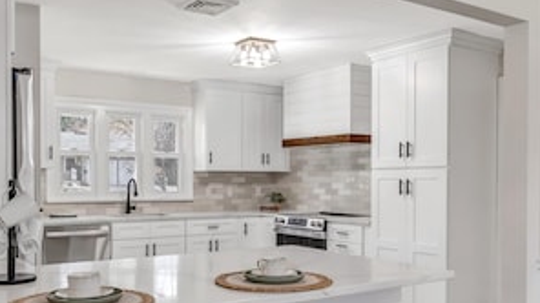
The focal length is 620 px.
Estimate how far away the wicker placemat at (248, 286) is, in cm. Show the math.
Edge pixels: (214, 282), (332, 282)
Actual span ≈ 39.6 cm
Span in pixels = 332 − 214 = 118 px
Distance = focal length × actual span ÷ span in pixels = 620 × 39.6 ÷ 118 = 208.1 cm
